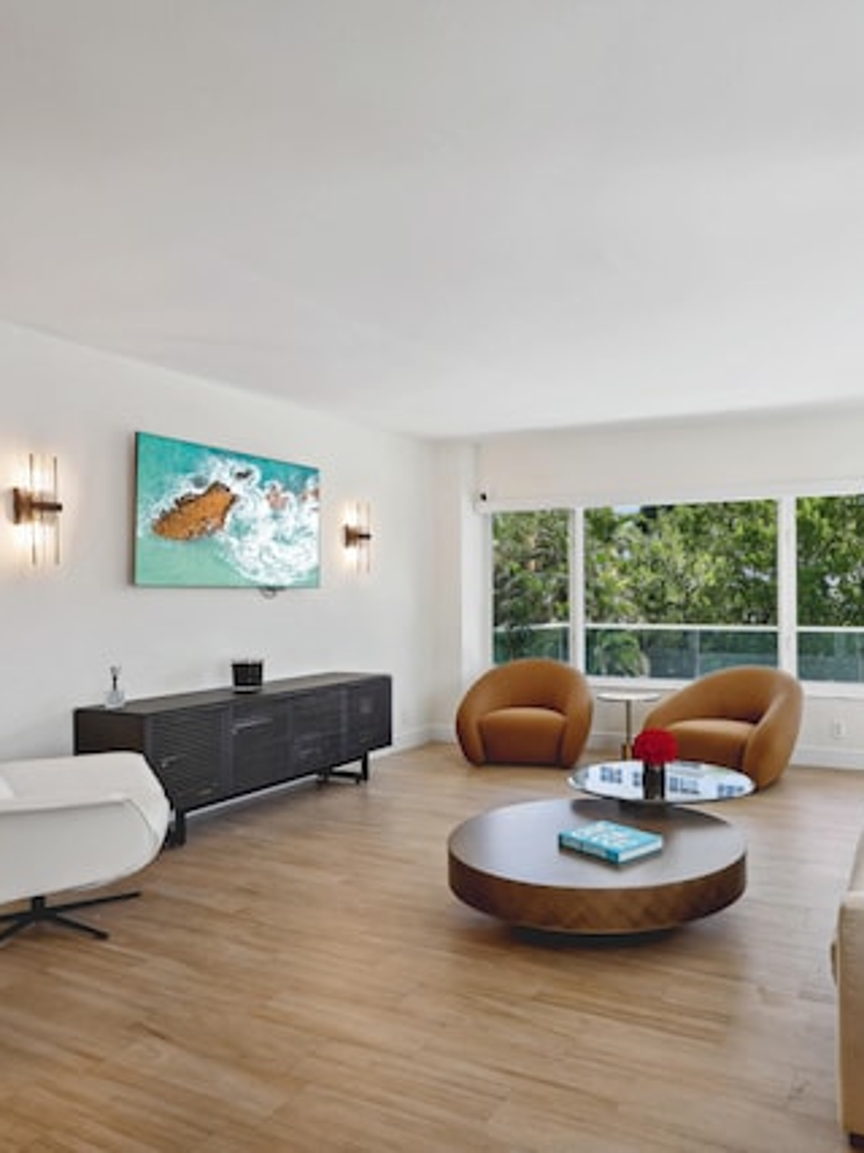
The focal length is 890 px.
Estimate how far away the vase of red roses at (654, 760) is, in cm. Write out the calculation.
Edges: (654, 727), (654, 801)
Real size: about 31.2 cm
Size in pixels = 801 - 727 = 74 px
Depth = focal length * real size / size in pixels = 890 * 31.2 / 74 = 375.2 cm
